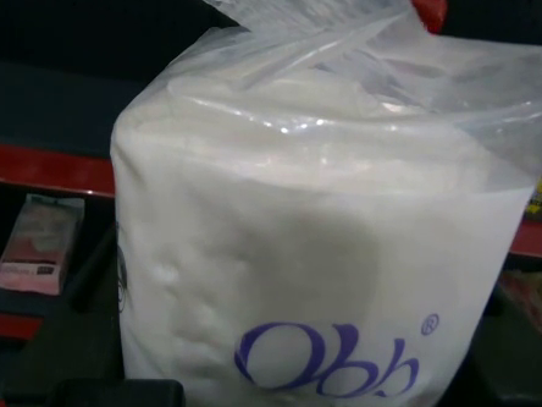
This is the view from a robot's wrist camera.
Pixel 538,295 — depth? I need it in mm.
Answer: Estimated at 1017 millimetres.
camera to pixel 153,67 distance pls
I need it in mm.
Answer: It's roughly 489 millimetres from the lens.
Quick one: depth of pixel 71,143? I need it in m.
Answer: Somewhere near 0.39 metres.
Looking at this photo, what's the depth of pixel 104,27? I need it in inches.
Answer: 18 inches from the camera.
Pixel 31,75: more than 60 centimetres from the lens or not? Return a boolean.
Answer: false
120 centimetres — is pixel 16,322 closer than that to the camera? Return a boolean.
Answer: true
